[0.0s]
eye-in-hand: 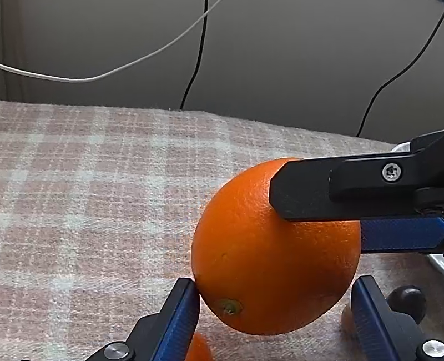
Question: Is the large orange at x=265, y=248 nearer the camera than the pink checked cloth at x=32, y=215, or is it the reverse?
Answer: The large orange.

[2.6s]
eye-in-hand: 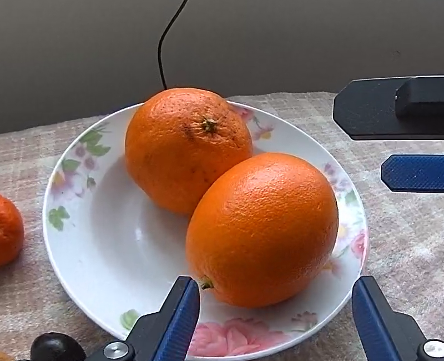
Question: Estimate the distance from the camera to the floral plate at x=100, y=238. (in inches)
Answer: ~6.7 in.

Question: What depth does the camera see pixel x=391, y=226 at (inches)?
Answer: ~9.1 in.

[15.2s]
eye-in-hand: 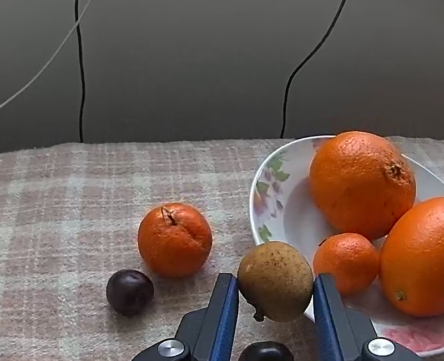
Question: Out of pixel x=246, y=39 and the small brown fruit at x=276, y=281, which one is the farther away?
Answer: Pixel x=246, y=39.

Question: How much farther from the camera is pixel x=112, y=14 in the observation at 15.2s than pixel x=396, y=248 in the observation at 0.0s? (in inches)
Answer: 6.7 in.

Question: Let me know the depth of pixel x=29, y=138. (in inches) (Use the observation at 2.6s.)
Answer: ~9.5 in.

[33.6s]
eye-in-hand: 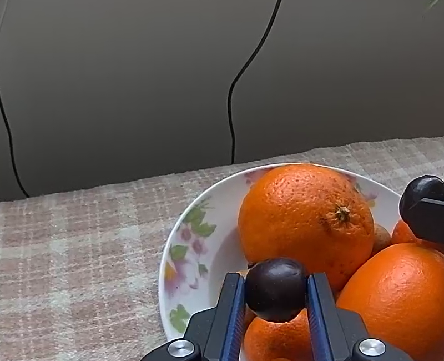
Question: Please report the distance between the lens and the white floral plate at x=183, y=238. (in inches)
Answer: ~7.0 in.

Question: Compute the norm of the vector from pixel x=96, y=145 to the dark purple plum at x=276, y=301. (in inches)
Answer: ~11.9 in.

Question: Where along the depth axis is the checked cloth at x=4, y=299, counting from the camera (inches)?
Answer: ~6.5 in.

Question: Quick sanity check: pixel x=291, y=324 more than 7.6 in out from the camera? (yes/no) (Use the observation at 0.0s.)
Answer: No.

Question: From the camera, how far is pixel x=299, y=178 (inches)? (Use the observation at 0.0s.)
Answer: ~3.8 in.

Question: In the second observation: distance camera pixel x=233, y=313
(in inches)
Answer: ~5.9 in.

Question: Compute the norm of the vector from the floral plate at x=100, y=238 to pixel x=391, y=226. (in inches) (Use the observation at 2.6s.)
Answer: ~7.9 in.

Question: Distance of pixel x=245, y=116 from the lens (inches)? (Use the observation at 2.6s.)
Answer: ~9.6 in.

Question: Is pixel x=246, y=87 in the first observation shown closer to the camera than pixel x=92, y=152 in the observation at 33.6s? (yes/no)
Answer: No.

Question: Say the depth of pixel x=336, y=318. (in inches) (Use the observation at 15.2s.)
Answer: ~3.4 in.

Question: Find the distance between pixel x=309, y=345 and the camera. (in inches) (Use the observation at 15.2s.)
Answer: ~6.6 in.

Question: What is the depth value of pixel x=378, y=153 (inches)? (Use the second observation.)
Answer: ~11.6 in.

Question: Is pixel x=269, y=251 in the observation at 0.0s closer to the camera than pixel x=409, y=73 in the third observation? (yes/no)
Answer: Yes.

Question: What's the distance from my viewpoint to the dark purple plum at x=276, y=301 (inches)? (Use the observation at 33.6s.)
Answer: ~4.3 in.

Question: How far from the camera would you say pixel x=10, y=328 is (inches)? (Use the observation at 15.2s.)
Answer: ~5.8 in.

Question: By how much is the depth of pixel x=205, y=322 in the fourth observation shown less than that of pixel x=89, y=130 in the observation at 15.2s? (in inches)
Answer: 11.7 in.

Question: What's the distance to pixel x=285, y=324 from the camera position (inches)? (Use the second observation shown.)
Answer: ~5.5 in.

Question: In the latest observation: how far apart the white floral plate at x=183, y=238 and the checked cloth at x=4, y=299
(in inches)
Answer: ~4.7 in.

